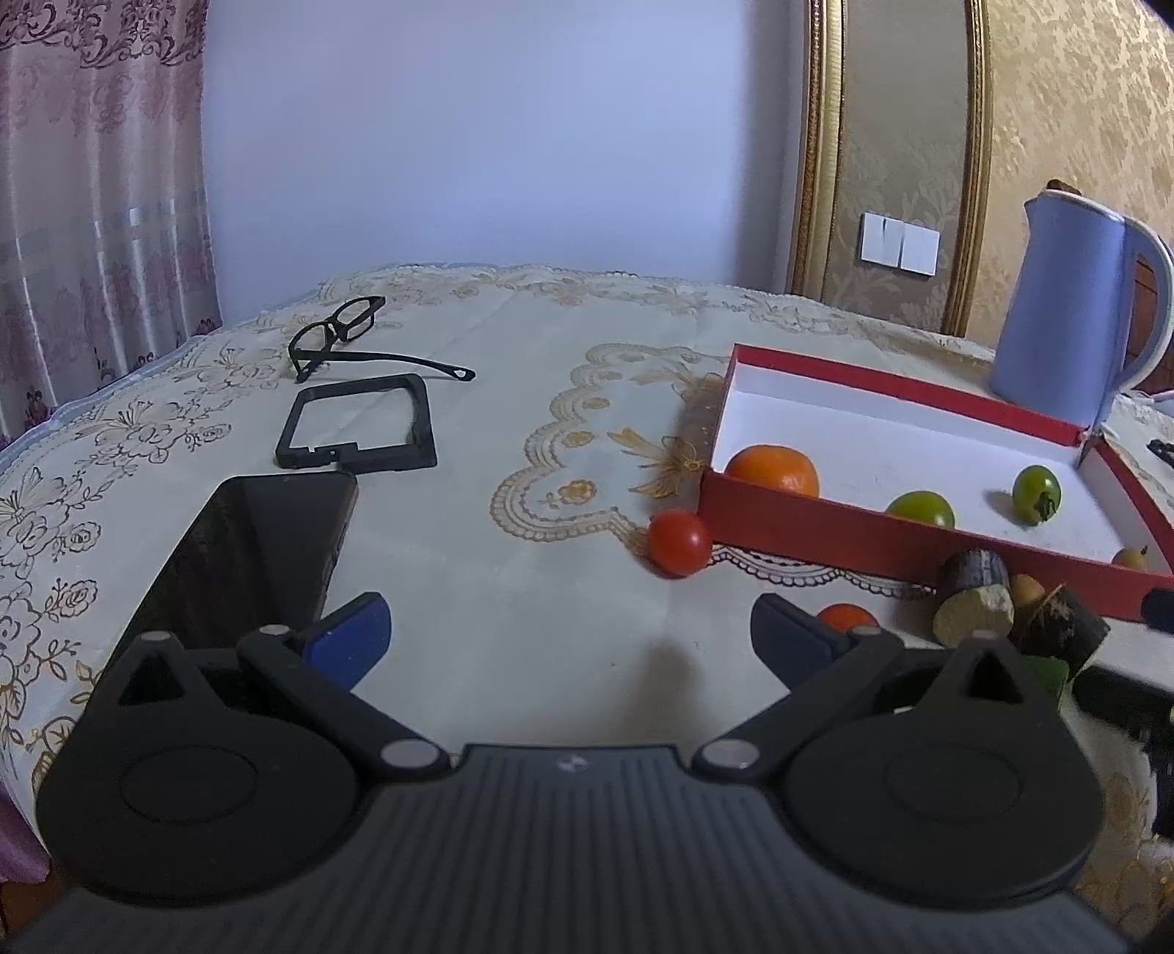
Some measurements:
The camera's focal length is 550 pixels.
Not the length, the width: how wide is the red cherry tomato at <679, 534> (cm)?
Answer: around 2.6 cm
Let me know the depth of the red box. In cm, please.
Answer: around 33.2 cm
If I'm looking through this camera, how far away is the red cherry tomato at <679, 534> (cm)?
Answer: around 21.2 cm
